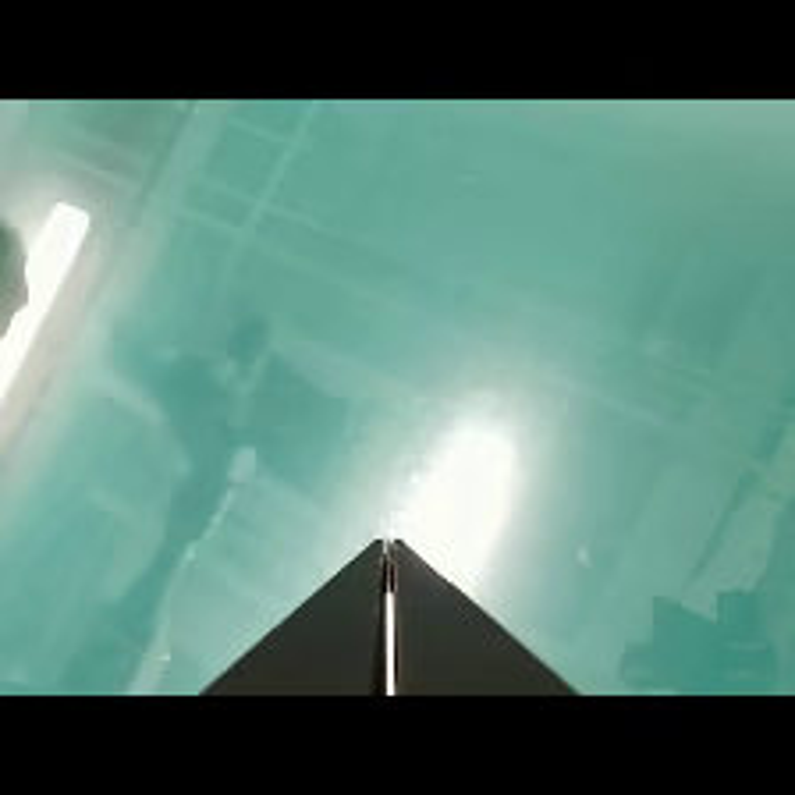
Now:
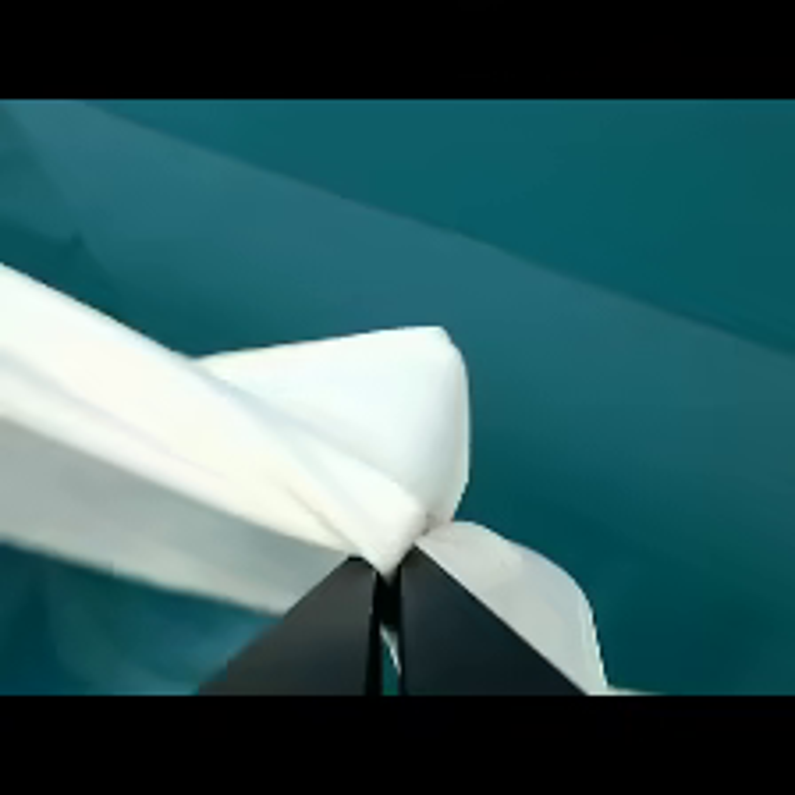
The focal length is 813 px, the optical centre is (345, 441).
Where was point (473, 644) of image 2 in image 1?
on the gripper
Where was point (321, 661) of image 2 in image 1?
on the gripper
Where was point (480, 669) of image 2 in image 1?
on the gripper
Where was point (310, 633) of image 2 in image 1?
on the gripper
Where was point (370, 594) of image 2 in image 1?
on the gripper
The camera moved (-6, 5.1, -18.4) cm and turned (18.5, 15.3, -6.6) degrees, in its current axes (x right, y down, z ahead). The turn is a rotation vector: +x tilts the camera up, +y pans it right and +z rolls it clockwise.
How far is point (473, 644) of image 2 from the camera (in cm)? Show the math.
Match in image 1: it moves with the camera, so can't triangulate
Depth: about 11.6 cm
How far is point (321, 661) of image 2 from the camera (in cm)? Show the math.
Match in image 1: it moves with the camera, so can't triangulate
Depth: about 11.1 cm
